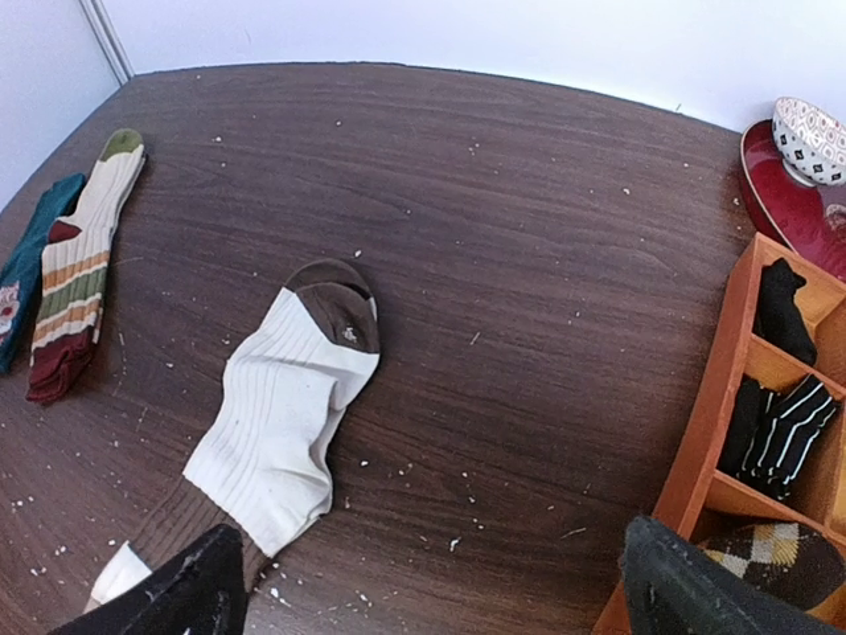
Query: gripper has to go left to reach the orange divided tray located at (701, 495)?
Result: No.
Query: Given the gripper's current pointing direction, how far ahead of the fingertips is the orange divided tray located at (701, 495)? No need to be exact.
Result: 6 cm.
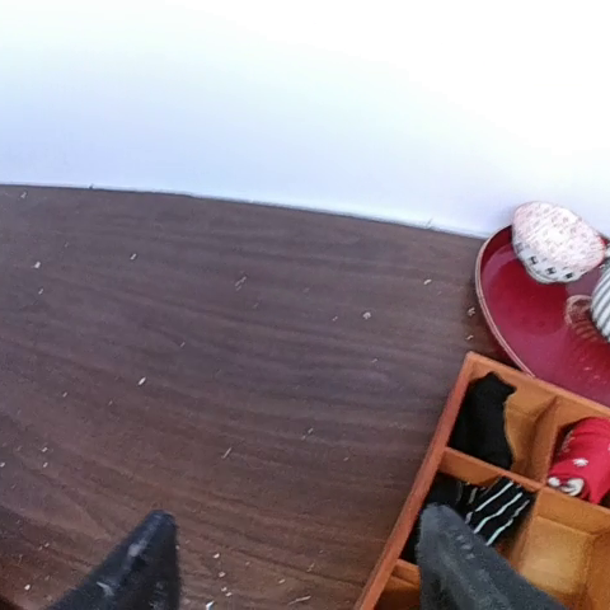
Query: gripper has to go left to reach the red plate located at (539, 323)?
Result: No.
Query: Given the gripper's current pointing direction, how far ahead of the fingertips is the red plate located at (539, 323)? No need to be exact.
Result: 31 cm.
